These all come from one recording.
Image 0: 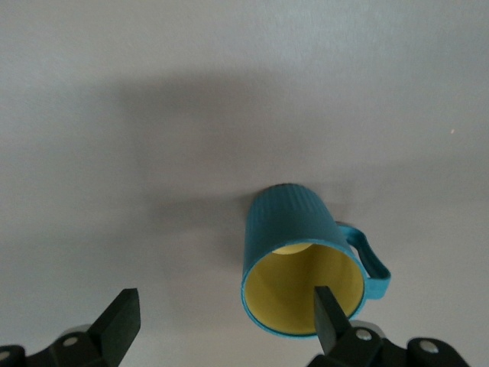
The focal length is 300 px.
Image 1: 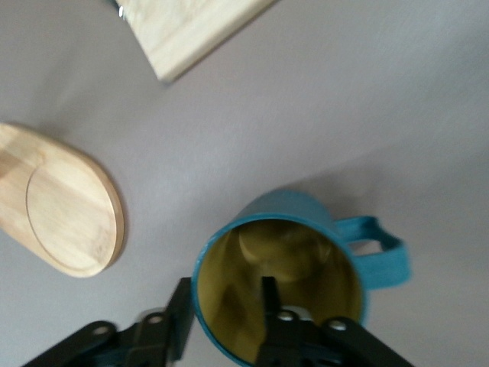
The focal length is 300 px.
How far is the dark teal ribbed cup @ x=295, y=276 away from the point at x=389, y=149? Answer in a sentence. The direct distance between the dark teal ribbed cup @ x=295, y=276 and the point at x=389, y=149 works out to 11.3 centimetres.
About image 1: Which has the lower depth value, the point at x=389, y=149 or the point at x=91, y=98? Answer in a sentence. Of the point at x=389, y=149 and the point at x=91, y=98, the shallower in depth is the point at x=389, y=149.
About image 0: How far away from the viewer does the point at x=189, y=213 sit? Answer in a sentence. The distance between the lens and the point at x=189, y=213 is 27.1 centimetres.
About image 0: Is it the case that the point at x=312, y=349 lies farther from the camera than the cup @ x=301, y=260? Yes
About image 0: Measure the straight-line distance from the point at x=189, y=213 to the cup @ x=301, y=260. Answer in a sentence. The real-world distance between the point at x=189, y=213 and the cup @ x=301, y=260 is approximately 11.2 centimetres.
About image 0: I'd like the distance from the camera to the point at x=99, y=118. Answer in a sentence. The camera depth at the point at x=99, y=118 is 23.9 centimetres.
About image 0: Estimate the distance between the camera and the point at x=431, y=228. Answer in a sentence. The distance between the lens and the point at x=431, y=228 is 27.3 centimetres.
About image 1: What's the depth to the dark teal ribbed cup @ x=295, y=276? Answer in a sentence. The dark teal ribbed cup @ x=295, y=276 is at a depth of 22.3 centimetres.
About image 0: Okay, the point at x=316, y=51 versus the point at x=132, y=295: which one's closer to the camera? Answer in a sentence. Measured from the camera, the closer of the point at x=316, y=51 and the point at x=132, y=295 is the point at x=132, y=295.
